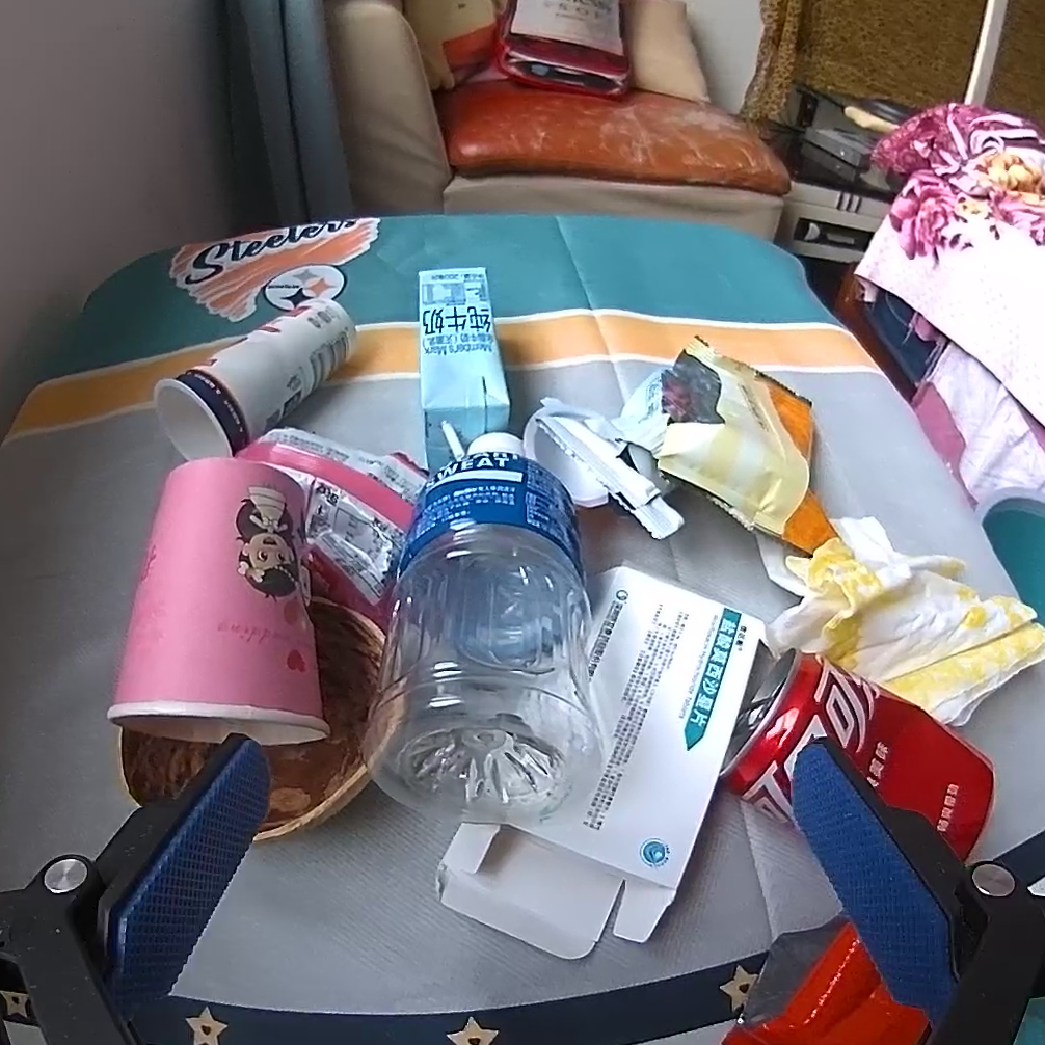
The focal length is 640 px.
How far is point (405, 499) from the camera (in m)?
0.262
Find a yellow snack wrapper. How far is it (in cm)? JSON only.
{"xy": [737, 453], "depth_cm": 23.2}
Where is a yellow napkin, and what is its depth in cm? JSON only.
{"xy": [908, 619], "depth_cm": 21.3}
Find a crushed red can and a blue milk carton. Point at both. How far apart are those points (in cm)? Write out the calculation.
Crushed red can: at (866, 739), depth ≈ 17.9 cm
Blue milk carton: at (460, 359), depth ≈ 27.7 cm
Gap in the image plane ≈ 20.4 cm
Depth gap = 27.7 - 17.9 = 9.8 cm
Distance = sqrt(gap in the image plane^2 + depth gap^2) = sqrt(20.4^2 + 9.8^2) = 22.6 cm
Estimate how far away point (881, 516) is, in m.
0.301
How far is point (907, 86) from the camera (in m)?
1.140
